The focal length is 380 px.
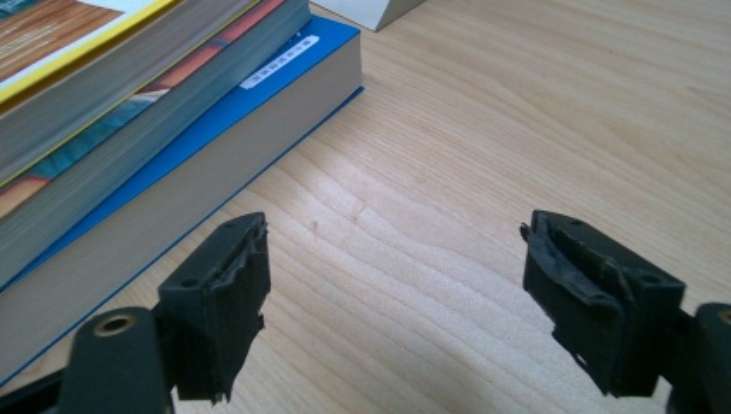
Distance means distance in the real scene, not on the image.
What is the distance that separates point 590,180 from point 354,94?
0.12 metres

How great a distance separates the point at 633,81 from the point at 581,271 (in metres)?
0.19

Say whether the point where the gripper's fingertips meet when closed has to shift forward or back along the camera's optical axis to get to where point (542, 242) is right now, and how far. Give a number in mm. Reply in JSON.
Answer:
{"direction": "back", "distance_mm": 26}

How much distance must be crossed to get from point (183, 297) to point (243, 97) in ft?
0.38

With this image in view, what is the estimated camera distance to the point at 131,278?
149 mm

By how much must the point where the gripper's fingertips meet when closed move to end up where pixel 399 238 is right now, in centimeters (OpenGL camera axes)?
(0.5, -0.7, -4.3)

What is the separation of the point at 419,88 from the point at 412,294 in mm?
120

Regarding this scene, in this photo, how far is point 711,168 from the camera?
0.561 feet

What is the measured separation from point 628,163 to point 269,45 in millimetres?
175

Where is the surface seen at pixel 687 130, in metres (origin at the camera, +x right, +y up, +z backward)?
(0.160, 0.038, -0.185)

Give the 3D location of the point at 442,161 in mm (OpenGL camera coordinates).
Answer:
(37, 22, -179)

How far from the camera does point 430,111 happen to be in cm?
19.9

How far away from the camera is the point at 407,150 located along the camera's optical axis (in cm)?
18.4

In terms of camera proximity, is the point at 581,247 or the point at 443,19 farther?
the point at 443,19

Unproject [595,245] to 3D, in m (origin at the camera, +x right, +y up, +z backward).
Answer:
(0.046, -0.008, -0.074)

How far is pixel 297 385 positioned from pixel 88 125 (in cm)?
11.2

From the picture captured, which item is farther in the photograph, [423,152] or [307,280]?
[423,152]

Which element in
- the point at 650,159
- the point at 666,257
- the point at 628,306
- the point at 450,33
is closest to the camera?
the point at 628,306

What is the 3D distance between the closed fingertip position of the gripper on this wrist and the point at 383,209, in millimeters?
52

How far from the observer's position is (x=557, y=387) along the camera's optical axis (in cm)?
12.2

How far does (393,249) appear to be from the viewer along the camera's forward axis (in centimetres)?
15.3

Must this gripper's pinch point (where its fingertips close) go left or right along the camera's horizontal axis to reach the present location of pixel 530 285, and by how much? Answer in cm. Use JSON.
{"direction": "right", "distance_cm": 3.0}

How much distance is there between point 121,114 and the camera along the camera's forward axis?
0.13 meters

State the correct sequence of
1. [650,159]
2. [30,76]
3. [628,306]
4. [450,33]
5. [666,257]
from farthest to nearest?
[450,33] > [650,159] > [666,257] > [30,76] > [628,306]

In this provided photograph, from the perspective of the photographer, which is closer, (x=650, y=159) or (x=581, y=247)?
(x=581, y=247)

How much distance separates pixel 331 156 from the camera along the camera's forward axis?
183 mm

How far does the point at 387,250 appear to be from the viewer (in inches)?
6.02
